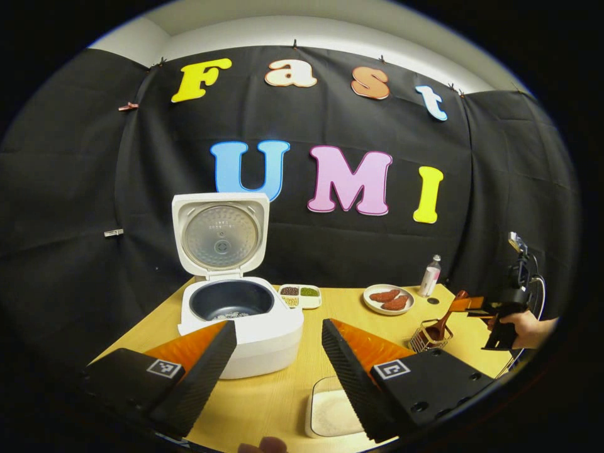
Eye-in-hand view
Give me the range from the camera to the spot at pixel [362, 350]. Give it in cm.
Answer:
Roughly 9.1 cm.
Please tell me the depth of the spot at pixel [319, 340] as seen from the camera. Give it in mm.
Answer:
It's 435 mm away.
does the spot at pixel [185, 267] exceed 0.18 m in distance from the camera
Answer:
Yes.
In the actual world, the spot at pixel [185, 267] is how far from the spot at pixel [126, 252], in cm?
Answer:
Around 61.2 cm.
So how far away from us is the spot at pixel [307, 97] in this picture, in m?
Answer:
0.692 m.
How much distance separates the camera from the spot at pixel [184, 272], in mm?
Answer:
795 mm, roughly.
